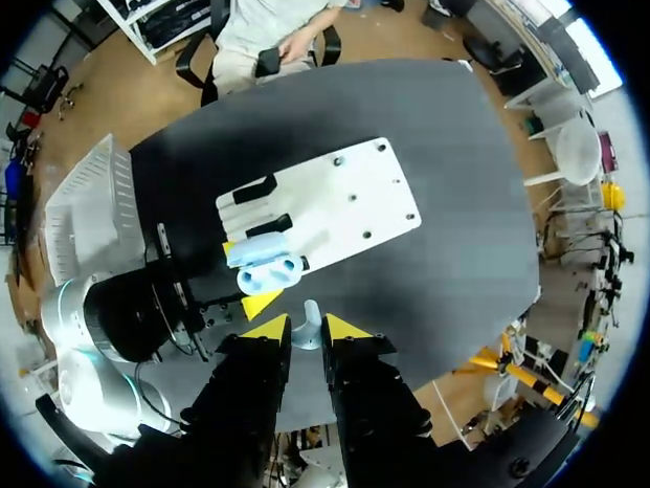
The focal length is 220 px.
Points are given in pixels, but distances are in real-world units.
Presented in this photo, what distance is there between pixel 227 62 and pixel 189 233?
63.6cm

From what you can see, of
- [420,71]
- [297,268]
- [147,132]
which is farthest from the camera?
[147,132]

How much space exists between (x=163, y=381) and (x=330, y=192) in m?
0.523

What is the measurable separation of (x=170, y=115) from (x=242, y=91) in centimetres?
124.4

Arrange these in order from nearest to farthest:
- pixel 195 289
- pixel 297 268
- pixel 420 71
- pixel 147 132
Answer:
pixel 297 268
pixel 195 289
pixel 420 71
pixel 147 132

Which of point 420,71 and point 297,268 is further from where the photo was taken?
point 420,71

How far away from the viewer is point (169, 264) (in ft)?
0.519

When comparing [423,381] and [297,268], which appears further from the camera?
[423,381]

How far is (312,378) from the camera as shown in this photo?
1.140 ft

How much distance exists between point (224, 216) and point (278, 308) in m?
0.168

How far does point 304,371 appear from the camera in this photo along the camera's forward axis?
0.345 m

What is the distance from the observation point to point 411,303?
35.8 cm

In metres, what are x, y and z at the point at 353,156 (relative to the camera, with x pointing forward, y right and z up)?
(0.332, 0.046, 0.139)

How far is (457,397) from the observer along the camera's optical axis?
4.028 ft

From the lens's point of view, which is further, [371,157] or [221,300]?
[371,157]

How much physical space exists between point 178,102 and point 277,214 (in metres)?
1.449

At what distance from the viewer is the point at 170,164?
310 mm

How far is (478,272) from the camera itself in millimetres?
372

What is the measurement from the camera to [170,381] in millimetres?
318

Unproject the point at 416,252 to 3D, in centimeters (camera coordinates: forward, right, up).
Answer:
(35.4, 15.4, -1.6)

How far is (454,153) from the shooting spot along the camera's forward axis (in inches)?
14.09

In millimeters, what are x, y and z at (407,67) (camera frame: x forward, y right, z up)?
(345, 187, 382)

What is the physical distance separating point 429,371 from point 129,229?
2.098ft
